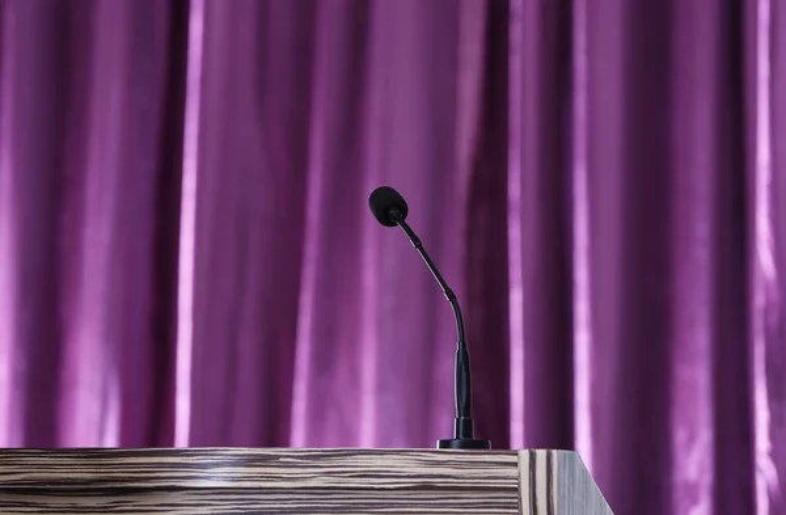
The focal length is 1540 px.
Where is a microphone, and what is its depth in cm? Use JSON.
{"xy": [463, 422], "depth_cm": 160.0}
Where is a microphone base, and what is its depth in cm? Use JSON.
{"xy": [463, 444], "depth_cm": 150.0}
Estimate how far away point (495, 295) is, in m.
2.131
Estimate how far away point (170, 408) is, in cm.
214.4
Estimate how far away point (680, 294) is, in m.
2.093
